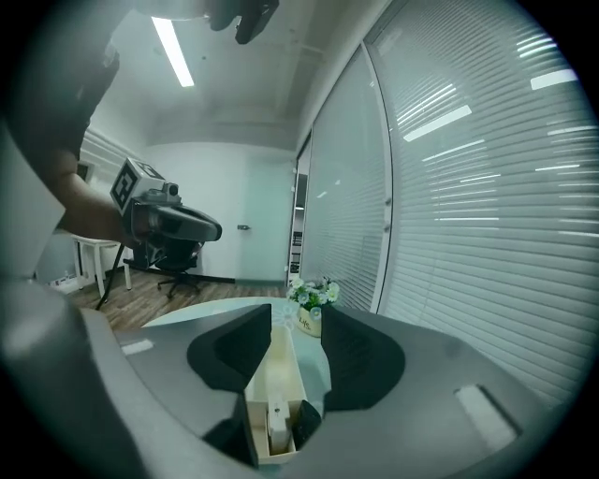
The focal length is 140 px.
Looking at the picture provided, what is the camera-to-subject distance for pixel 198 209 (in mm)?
2072

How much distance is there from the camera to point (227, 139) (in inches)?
82.19

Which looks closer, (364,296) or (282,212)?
(364,296)

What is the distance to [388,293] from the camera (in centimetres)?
45.3

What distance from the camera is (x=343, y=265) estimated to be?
30.19 inches

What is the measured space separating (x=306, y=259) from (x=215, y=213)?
1747 millimetres

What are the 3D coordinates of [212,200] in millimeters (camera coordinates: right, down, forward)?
(-1445, -609, 2114)

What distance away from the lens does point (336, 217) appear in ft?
2.870

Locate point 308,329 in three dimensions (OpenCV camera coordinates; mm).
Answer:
(28, 290, 396)

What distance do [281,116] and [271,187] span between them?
1.511 metres

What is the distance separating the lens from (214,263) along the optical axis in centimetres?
217.3

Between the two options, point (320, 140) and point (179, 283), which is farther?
point (179, 283)

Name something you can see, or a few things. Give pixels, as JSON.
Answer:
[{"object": "remote control", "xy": [278, 418]}]

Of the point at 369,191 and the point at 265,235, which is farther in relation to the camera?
the point at 265,235

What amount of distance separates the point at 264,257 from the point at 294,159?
5.910ft

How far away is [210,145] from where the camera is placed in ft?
6.656

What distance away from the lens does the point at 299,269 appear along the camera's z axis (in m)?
1.603

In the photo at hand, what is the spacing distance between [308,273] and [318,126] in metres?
1.507
